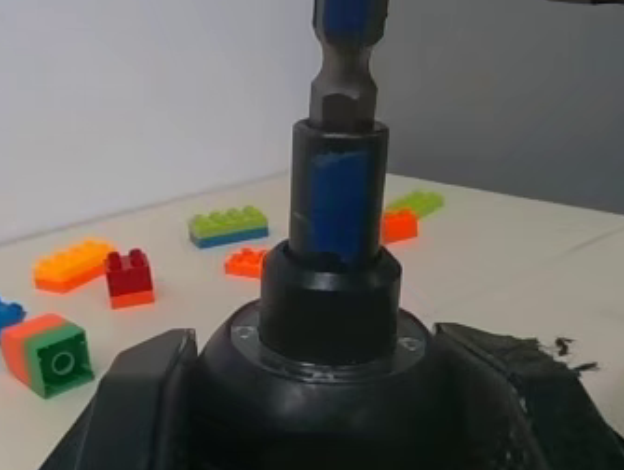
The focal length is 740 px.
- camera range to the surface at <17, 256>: 626mm
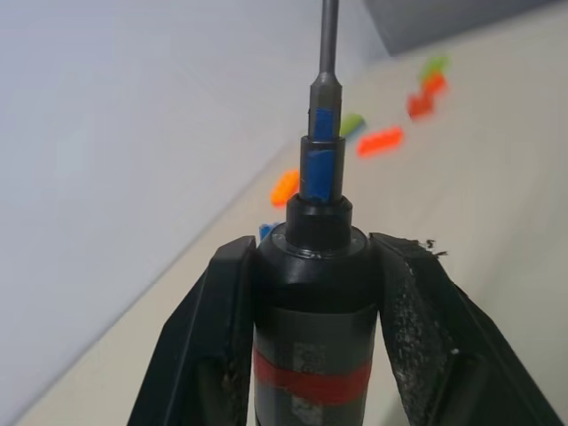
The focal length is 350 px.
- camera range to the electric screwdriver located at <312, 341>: 83mm
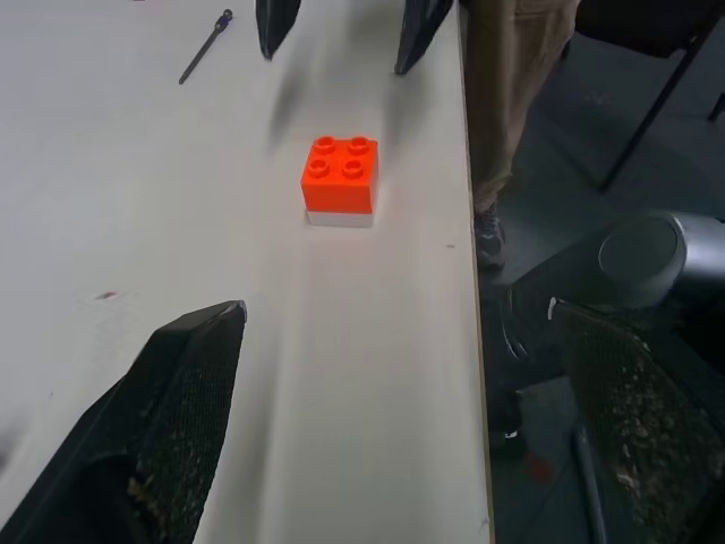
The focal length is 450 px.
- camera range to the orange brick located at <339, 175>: 194mm
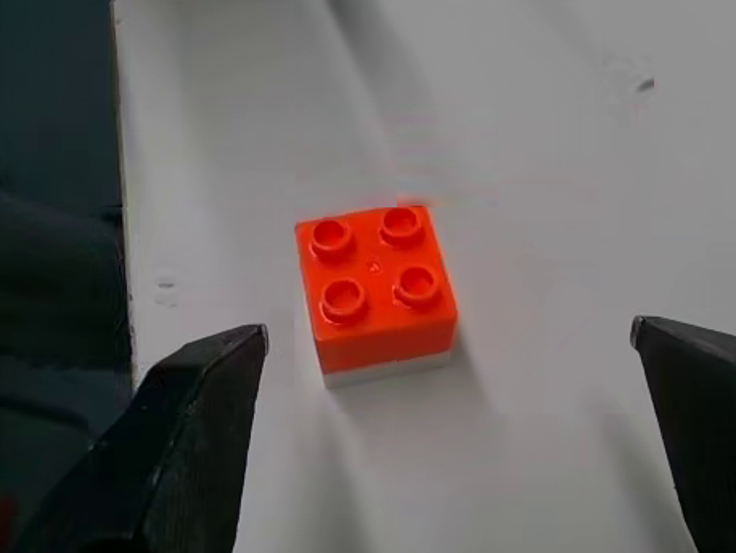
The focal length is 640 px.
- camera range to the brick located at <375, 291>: 136mm
